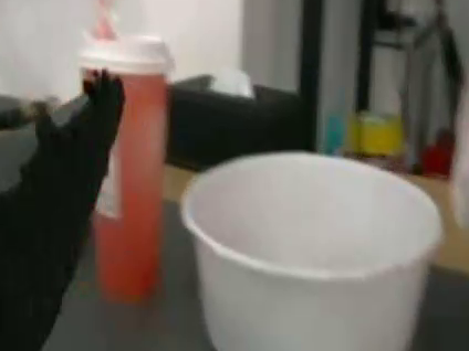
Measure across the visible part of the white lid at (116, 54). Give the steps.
Physical size ~ 7.9 cm
Endpoints: (81, 54), (170, 55)
Size in the image = sqrt((170 - 81)**2 + (55 - 54)**2) = 89 px
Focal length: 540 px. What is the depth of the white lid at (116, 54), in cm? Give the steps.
Depth = focal length * physical size / size in the image = 540 * 7.9 / 89 = 47.9 cm
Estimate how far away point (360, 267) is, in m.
0.579
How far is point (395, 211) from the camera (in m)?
0.562
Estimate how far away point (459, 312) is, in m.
0.557
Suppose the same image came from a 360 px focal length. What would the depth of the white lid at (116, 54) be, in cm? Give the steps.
Depth = focal length * physical size / size in the image = 360 * 7.9 / 89 = 32.0 cm
